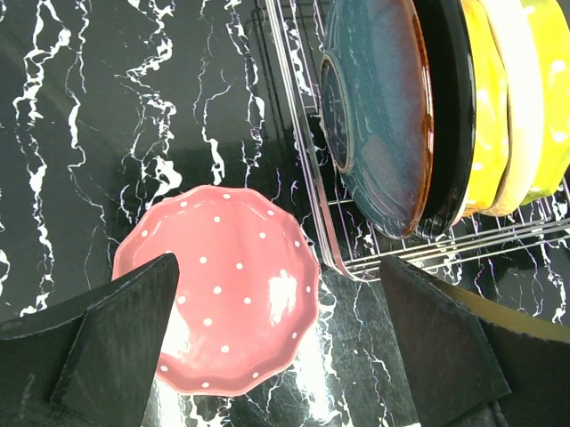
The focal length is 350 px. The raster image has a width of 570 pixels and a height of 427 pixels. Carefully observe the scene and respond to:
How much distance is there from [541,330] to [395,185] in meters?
0.16

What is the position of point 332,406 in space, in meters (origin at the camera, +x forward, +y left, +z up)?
(0.345, -0.046, -0.191)

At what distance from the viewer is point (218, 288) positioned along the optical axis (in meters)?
0.34

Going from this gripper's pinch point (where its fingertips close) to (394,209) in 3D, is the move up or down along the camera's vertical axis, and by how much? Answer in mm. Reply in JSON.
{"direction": "up", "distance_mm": 24}

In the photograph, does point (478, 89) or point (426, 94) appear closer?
point (426, 94)

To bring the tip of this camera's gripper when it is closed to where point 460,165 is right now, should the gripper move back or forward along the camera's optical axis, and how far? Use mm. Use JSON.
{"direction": "forward", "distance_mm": 45}

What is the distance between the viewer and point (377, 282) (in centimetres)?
37.7

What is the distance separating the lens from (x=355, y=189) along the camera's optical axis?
0.27 meters

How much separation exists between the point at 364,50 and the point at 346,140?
6.6cm

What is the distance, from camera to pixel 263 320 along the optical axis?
1.118ft

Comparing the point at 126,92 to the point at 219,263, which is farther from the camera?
the point at 126,92

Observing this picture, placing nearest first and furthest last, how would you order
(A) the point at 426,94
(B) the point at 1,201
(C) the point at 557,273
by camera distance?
(A) the point at 426,94, (B) the point at 1,201, (C) the point at 557,273

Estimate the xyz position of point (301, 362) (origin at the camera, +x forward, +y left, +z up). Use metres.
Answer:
(0.348, -0.015, -0.147)

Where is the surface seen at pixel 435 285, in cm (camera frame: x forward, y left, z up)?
(10.3, -4.4, -2.0)

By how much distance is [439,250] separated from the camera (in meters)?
0.40

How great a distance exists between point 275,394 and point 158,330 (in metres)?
0.26

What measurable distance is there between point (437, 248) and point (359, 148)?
0.22 meters

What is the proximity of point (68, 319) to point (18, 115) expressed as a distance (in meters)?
0.38

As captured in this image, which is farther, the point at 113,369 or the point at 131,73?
the point at 131,73

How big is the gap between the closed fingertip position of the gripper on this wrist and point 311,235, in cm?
23.0

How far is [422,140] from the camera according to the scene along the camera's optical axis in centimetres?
18.7

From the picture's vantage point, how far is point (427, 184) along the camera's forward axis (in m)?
0.20

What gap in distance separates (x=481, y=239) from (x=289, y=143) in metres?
0.25

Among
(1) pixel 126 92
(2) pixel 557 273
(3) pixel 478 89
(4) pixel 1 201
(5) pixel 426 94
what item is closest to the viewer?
(5) pixel 426 94

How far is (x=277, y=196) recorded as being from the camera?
1.240ft

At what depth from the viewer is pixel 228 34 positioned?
408mm

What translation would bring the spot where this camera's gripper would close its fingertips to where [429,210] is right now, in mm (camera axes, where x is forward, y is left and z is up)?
(90, -101, 24)
